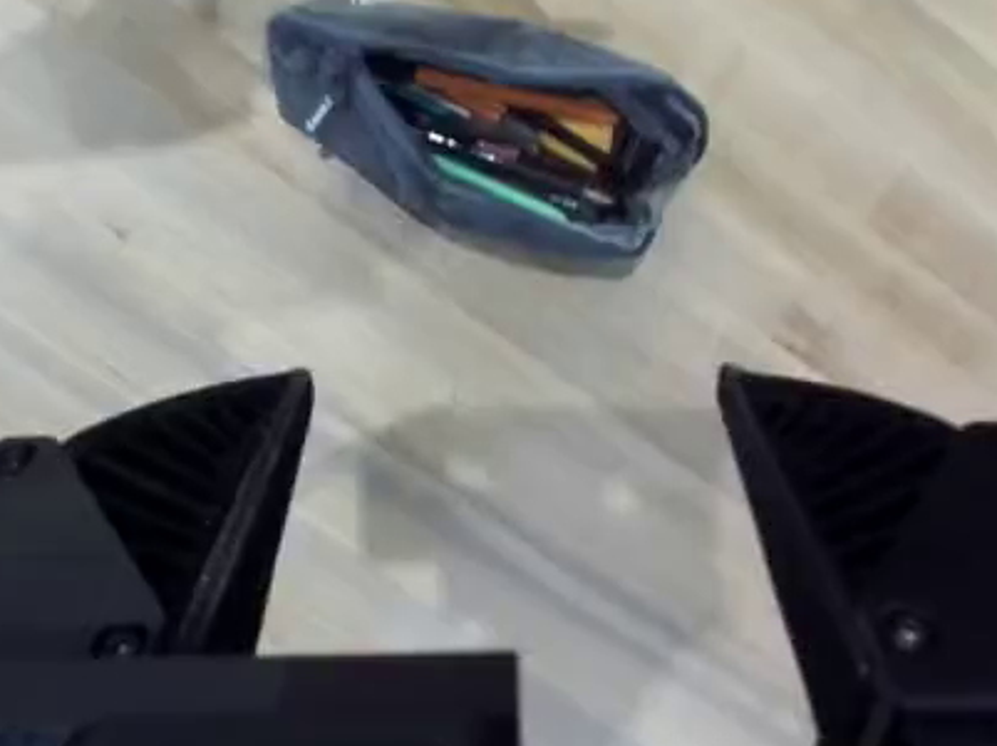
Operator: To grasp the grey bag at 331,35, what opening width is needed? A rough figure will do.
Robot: That'd be about 11 centimetres.
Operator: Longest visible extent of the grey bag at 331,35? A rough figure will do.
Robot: About 23 centimetres.
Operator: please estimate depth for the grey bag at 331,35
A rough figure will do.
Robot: 43 centimetres.
